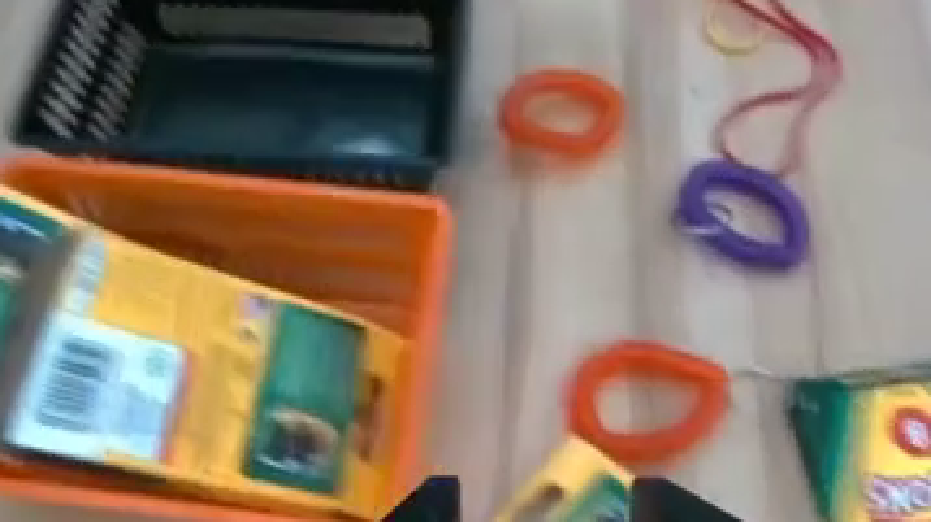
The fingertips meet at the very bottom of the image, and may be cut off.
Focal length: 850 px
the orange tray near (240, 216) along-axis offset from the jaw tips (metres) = 0.184
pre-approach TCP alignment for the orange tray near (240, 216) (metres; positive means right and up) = (-0.085, 0.004)
